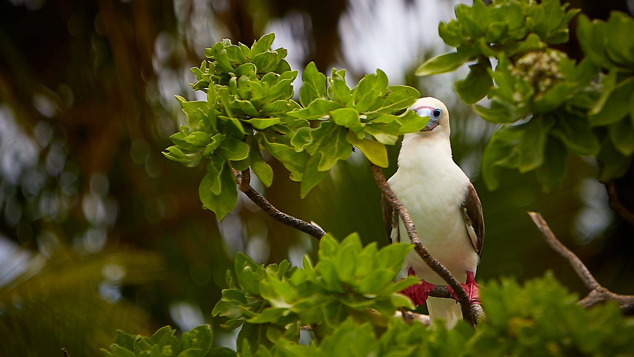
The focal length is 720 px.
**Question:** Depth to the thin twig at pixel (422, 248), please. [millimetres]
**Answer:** 1362

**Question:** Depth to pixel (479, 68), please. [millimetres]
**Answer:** 1252

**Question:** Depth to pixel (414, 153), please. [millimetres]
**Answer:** 1904

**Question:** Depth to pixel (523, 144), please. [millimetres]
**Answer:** 1156

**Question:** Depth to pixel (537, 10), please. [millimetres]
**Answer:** 1198

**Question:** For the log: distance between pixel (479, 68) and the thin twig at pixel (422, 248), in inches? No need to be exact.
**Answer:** 14

